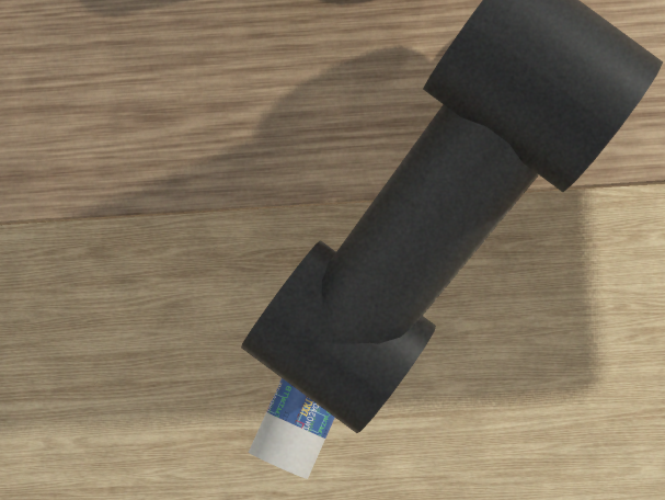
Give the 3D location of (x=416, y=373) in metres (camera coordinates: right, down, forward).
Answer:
(0.132, 0.193, 1.851)

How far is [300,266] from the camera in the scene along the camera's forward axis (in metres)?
0.865

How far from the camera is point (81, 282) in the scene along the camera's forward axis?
73.47 inches

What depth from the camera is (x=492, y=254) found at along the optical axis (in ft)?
6.089

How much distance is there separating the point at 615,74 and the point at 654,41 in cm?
58.4

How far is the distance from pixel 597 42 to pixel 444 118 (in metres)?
0.111

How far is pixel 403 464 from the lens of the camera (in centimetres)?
184.7

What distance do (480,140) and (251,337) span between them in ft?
0.789

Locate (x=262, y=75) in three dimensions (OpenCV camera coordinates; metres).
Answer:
(-0.074, -0.184, 1.254)

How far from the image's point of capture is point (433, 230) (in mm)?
787

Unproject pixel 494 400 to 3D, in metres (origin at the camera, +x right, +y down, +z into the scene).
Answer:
(0.254, 0.236, 1.848)

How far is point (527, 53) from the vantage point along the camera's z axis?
0.701 m

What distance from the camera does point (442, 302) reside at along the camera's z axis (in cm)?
185.5

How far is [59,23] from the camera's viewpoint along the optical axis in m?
1.260

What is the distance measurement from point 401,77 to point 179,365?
77.4cm

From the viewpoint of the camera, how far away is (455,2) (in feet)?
4.111
